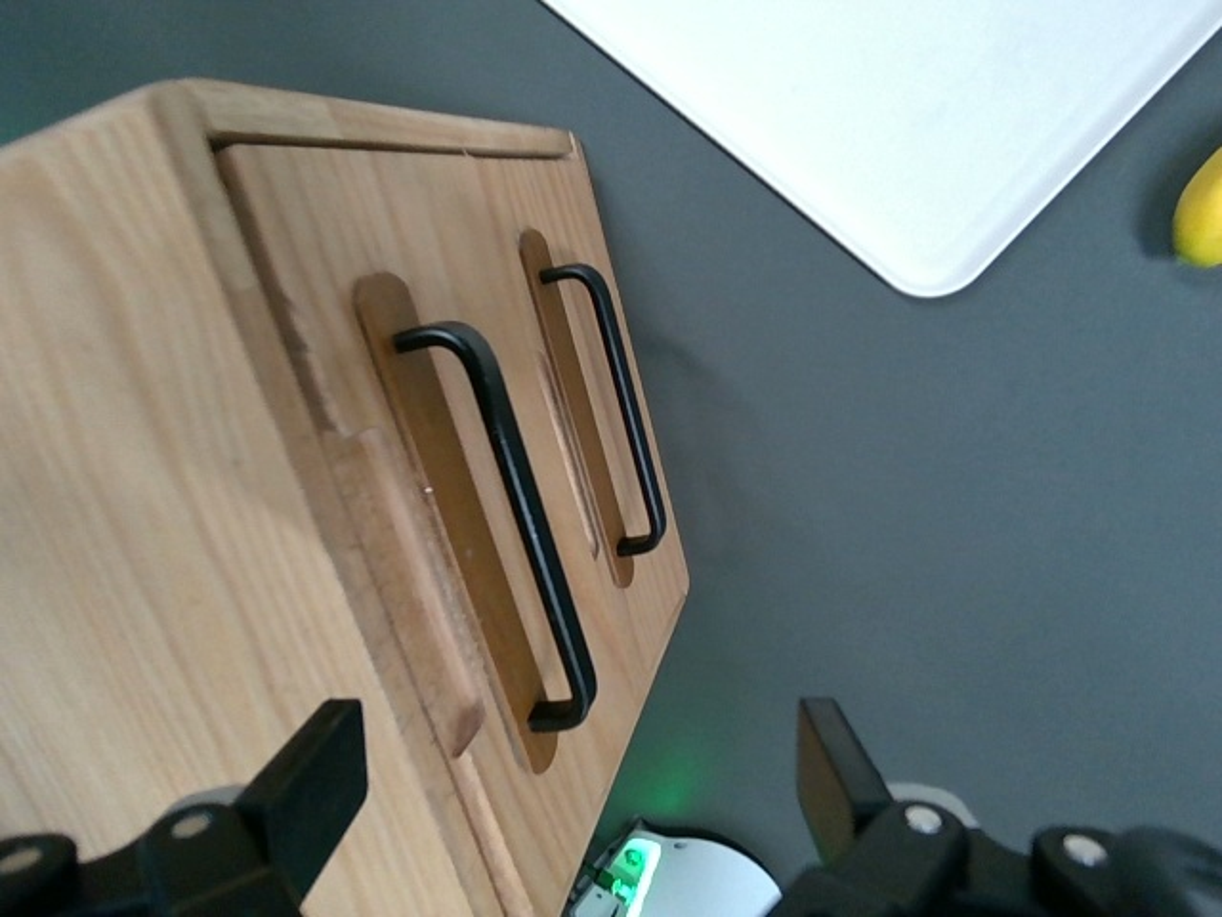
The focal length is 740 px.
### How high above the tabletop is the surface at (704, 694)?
It's 0 millimeters up.

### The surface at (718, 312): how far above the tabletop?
Its height is 0 millimeters.

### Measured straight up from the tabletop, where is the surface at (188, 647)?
Its height is 342 millimeters.

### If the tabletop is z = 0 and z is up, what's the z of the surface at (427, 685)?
Its height is 322 millimeters.

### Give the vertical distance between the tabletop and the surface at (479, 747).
It's 314 millimeters up.

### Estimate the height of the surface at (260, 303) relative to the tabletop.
It's 330 millimeters up.

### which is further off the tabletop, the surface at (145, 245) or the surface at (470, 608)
It's the surface at (145, 245).

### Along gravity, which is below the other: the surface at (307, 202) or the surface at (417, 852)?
The surface at (307, 202) is lower.

